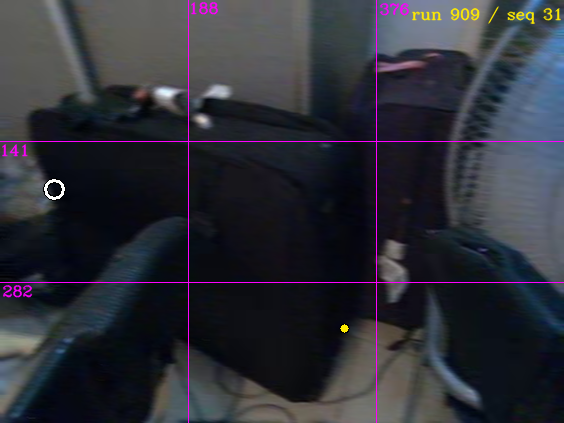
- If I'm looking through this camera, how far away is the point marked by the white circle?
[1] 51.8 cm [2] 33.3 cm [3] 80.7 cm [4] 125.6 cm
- [3] 80.7 cm
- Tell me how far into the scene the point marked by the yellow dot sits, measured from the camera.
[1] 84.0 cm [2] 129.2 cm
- [1] 84.0 cm
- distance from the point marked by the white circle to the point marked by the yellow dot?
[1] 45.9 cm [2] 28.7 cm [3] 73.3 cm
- [3] 73.3 cm
